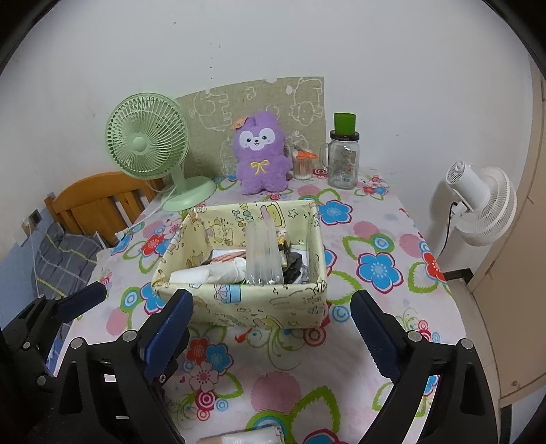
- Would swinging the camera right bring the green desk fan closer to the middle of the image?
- No.
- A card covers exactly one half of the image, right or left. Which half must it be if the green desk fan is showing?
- Right.
